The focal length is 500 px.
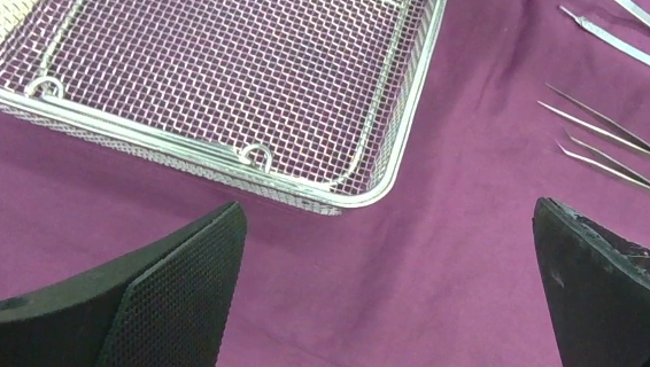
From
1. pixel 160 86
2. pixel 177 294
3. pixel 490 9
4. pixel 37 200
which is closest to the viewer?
pixel 177 294

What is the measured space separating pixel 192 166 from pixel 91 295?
0.232m

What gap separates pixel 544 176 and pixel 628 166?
2.78 inches

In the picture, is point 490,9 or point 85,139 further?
point 490,9

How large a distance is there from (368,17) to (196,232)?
0.283m

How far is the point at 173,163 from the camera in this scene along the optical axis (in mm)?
315

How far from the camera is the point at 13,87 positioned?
32.9 centimetres

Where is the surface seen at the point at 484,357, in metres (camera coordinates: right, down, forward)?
(0.101, 0.110, 0.310)

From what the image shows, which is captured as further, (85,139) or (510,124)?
(510,124)

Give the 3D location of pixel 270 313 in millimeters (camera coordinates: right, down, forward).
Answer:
(-31, 77, 309)

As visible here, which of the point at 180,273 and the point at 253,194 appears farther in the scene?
the point at 253,194

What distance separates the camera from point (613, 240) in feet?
0.335

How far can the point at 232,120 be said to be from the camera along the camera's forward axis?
33.8 centimetres

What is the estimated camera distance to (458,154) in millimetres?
340

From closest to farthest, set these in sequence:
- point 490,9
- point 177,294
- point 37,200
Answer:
1. point 177,294
2. point 37,200
3. point 490,9

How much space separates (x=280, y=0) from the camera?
14.15 inches

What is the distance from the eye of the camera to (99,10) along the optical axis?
34.6 cm

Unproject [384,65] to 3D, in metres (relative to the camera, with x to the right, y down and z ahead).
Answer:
(0.043, -0.085, 0.352)

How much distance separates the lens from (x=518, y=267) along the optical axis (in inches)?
12.81

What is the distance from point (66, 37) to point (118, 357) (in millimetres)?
313

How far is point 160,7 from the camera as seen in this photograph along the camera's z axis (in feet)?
1.152

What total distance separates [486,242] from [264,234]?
14.6 cm
